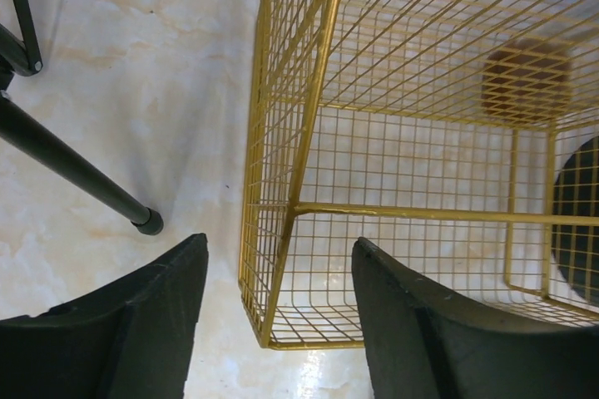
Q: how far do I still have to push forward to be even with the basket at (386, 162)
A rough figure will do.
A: about 146 mm
